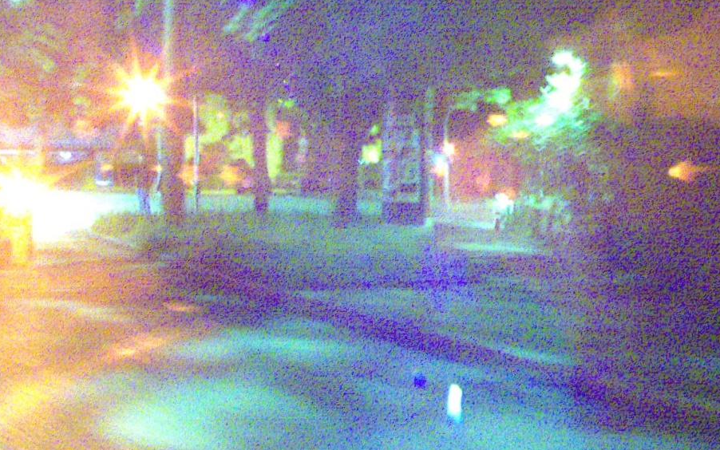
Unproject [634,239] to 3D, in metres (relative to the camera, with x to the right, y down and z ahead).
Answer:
(4.53, 0.20, 13.73)

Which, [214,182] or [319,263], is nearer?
[319,263]

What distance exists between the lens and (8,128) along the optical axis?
3792 cm

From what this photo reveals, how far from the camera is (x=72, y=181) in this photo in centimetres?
4055

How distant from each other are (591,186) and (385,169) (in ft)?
145

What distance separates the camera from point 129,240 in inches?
576

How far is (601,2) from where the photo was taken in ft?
30.6

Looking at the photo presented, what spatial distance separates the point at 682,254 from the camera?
1168 cm

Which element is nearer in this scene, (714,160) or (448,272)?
(448,272)

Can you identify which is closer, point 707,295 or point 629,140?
point 707,295

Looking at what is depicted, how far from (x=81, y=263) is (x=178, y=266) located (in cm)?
265

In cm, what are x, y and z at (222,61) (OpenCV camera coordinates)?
(-339, -391, 1906)

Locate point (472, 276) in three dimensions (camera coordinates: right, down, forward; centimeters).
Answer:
(155, 67, 1144)

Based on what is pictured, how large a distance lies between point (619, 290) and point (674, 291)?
84cm

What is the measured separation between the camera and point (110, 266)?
11.9 meters

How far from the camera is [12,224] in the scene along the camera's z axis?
33.0ft

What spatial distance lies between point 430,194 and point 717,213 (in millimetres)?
10263

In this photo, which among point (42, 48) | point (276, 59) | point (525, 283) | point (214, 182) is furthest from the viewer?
point (214, 182)

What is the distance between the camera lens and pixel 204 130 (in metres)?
69.6

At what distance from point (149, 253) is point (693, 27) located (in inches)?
303

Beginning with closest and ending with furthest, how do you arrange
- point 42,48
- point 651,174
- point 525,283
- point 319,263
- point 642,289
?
point 319,263 → point 642,289 → point 525,283 → point 651,174 → point 42,48

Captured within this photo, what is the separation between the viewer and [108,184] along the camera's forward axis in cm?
5335

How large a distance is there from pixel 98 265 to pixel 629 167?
895cm
